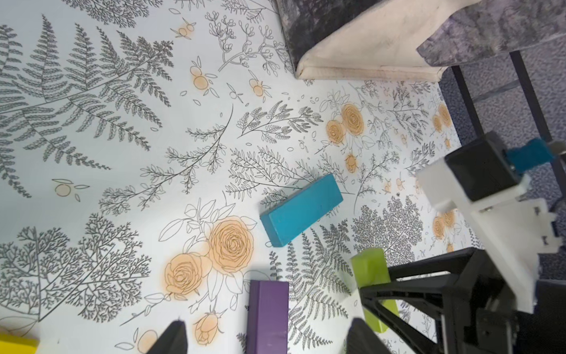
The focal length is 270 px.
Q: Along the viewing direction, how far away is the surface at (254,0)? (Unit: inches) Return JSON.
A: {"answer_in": 11.1}
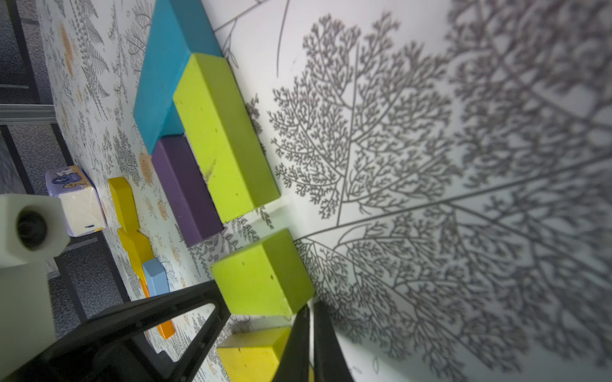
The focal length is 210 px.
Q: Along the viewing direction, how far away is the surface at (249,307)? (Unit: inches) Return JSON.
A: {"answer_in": 4.1}
